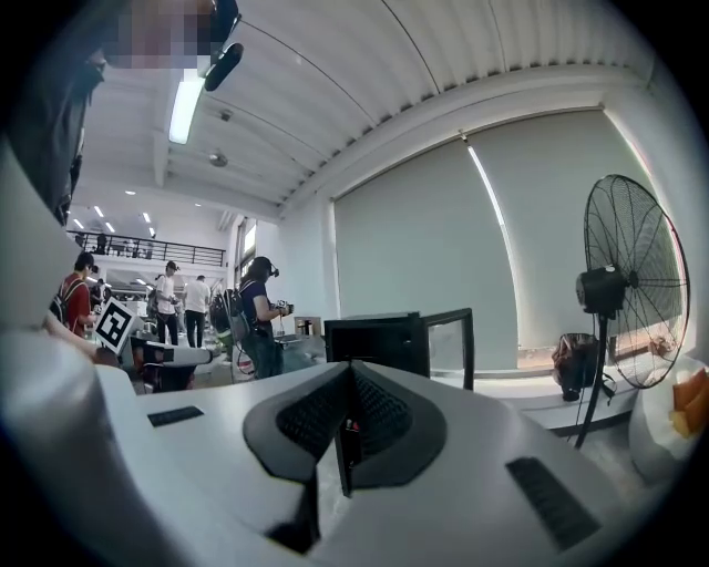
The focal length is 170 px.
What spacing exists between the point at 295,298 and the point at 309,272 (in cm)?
46.0

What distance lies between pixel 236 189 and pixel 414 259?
271.2 centimetres

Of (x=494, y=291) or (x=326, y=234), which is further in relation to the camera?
(x=326, y=234)

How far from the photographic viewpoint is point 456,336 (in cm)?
63.8

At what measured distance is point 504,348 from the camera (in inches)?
38.12

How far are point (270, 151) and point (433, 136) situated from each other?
177.9 centimetres

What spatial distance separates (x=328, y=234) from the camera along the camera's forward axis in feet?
6.774

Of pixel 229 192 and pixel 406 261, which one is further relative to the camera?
pixel 229 192

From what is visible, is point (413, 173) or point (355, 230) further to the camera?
point (355, 230)

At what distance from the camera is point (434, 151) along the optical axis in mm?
1321

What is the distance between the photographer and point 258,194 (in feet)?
7.525

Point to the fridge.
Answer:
(377, 338)

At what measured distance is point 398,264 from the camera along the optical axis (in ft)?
5.113

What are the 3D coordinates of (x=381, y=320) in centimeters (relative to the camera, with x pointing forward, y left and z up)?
(58.5, -9.7, -14.3)

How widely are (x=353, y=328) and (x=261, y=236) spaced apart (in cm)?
343.7

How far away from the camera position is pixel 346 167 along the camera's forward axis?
1.782m

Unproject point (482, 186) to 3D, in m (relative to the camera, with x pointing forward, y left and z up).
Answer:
(1.080, -1.058, 0.779)

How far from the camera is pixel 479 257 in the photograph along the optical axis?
1124 mm
